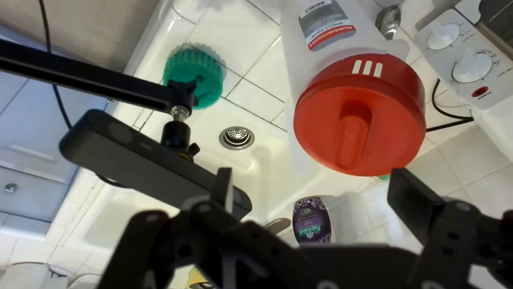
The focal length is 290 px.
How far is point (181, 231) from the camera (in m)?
0.110
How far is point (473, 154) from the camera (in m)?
0.616
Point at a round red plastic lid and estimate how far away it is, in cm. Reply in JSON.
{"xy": [360, 116], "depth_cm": 25.3}
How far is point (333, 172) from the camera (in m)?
0.750
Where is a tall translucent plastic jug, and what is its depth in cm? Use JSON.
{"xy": [320, 54], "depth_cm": 29.0}
